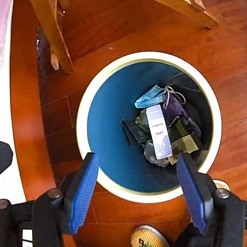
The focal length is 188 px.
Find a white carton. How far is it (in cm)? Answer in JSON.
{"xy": [159, 131], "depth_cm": 39.6}
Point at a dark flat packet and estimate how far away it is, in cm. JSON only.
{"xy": [132, 132], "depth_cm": 45.5}
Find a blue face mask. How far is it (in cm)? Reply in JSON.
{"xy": [149, 96], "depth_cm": 45.2}
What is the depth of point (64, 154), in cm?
62.8
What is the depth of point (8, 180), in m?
0.317
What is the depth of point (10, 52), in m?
0.410
